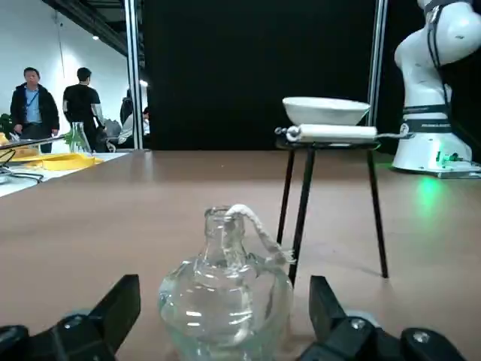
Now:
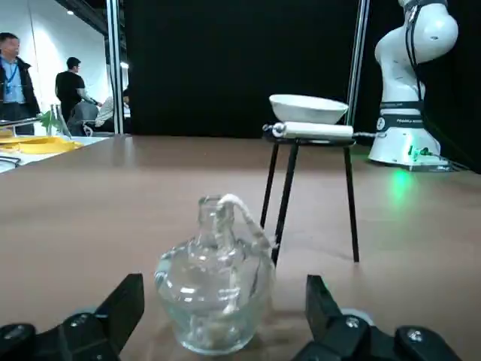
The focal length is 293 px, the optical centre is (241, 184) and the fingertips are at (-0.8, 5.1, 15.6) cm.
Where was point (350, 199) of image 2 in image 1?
[375, 206]
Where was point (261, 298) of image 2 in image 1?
[278, 322]
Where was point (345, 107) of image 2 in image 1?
[366, 106]
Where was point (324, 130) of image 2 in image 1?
[343, 132]
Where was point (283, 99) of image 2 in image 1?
[298, 101]
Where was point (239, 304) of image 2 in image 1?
[252, 329]
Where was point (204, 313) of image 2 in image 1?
[213, 340]
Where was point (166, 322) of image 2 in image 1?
[171, 348]
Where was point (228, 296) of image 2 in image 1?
[240, 320]
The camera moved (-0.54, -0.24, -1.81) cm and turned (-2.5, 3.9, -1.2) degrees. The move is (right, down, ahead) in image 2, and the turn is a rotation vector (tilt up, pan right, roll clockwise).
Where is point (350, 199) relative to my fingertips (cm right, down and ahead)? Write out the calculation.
Same point in image 1: (375, 206)
Lens distortion: small
With the camera's turn undone = (375, 206) rotated by (2.5, -3.9, 1.2) degrees = (351, 195)
Disparity in y = 195 - 199 = -4 px, too small to triangulate
Estimated depth ~ 28.4 cm
Right of the camera = (x - centre x) * depth / focal length = (350 - 241) * 28.4 / 293 = 10.6 cm
Down from the camera = (y - centre y) * depth / focal length = (199 - 184) * 28.4 / 293 = 1.5 cm
Offset = (right, down, depth) - fingertips = (10.6, 1.5, 28.4) - (-0.8, 5.1, 15.6) = (11.4, -3.6, 12.8) cm
Would closing now pinch that exact spot? no
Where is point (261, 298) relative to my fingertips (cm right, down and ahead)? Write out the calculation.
Same point in image 1: (278, 322)
Lens distortion: small
With the camera's turn undone = (278, 322) rotated by (2.5, -3.9, 1.2) degrees = (255, 306)
Disparity in y = 306 - 298 = 8 px, too small to triangulate
Estimated depth ~ 18.1 cm
Right of the camera = (x - centre x) * depth / focal length = (261 - 241) * 18.1 / 293 = 1.2 cm
Down from the camera = (y - centre y) * depth / focal length = (298 - 184) * 18.1 / 293 = 7.0 cm
Offset = (right, down, depth) - fingertips = (1.2, 7.0, 18.1) - (-0.8, 5.1, 15.6) = (2.0, 1.9, 2.5) cm
Would closing now pinch that exact spot? no
